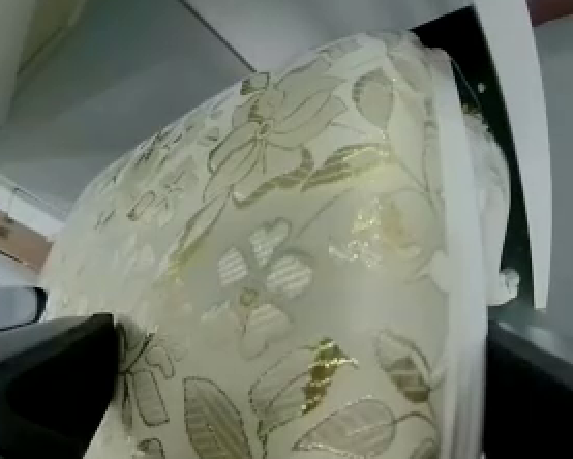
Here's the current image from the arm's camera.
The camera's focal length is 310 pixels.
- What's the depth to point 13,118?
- About 553 mm
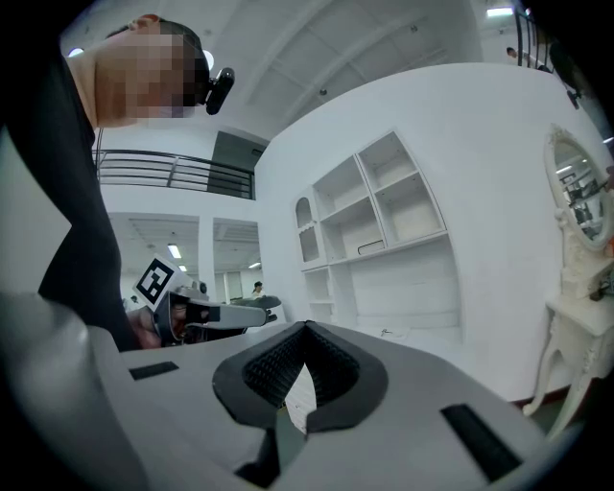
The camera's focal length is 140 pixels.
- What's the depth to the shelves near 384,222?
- About 696 mm
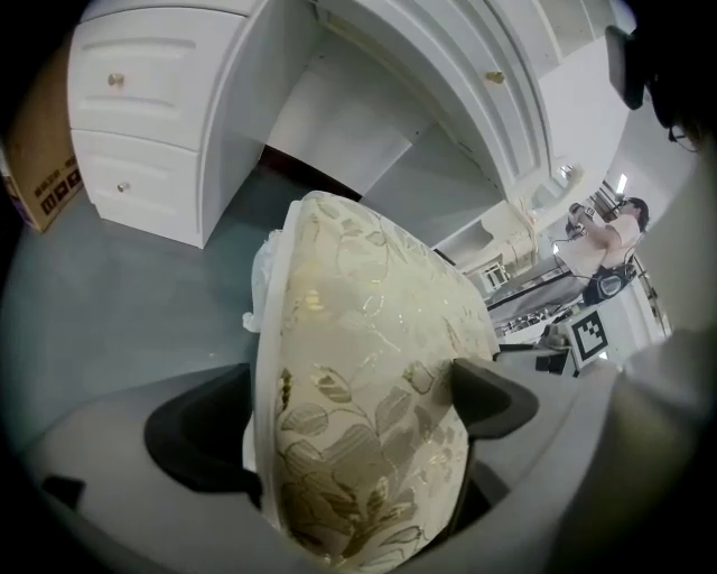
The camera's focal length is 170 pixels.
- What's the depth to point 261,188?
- About 604 mm
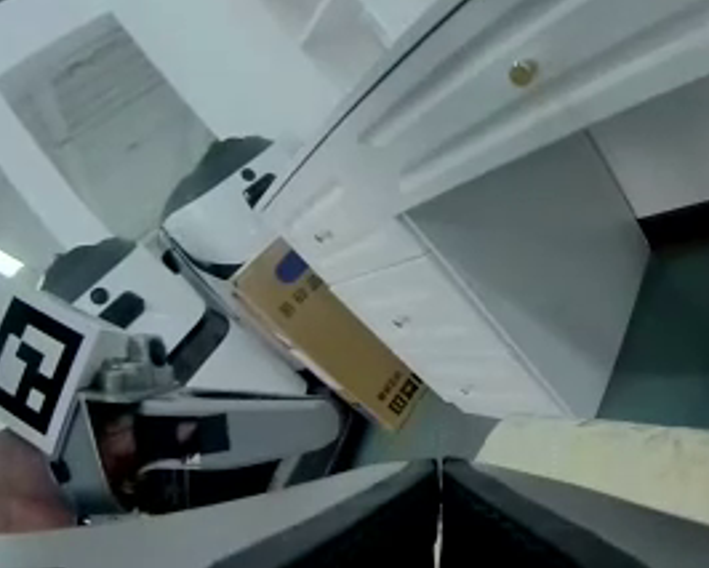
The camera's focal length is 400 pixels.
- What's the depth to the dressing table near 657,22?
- About 183 mm
